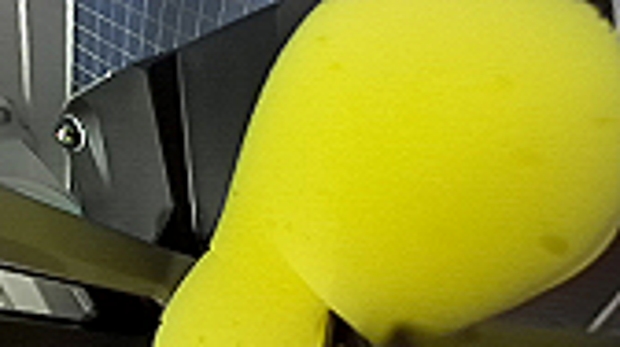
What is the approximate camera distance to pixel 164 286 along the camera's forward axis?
208 millimetres

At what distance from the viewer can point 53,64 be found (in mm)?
855

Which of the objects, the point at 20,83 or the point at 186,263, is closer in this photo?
the point at 186,263

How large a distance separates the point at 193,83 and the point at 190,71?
0.052 feet

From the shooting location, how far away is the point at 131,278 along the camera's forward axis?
19.3cm

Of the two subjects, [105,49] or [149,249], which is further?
[105,49]

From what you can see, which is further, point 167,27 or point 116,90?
point 167,27

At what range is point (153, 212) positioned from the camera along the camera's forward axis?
42.3cm

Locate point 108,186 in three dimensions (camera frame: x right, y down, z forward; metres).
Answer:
(-0.279, 0.015, 0.466)

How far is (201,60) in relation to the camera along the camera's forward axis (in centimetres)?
39.9

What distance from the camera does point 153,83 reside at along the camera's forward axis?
0.398m

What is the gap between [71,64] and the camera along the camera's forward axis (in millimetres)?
883

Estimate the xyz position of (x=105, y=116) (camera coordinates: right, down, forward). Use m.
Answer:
(-0.270, -0.083, 0.443)

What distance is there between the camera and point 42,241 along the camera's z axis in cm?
16.2

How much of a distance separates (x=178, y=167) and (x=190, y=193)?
36 millimetres

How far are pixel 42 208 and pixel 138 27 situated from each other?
713 millimetres

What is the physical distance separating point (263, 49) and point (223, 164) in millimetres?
141
